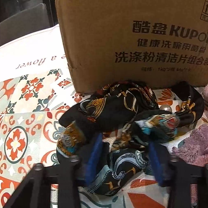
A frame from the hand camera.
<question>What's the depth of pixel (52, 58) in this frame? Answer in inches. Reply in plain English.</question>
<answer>The depth is 9.6 inches.</answer>
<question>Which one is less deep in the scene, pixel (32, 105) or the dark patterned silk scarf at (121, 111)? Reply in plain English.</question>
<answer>That would be the dark patterned silk scarf at (121, 111).</answer>
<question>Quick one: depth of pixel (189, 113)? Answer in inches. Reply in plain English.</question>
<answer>Looks like 4.4 inches.</answer>
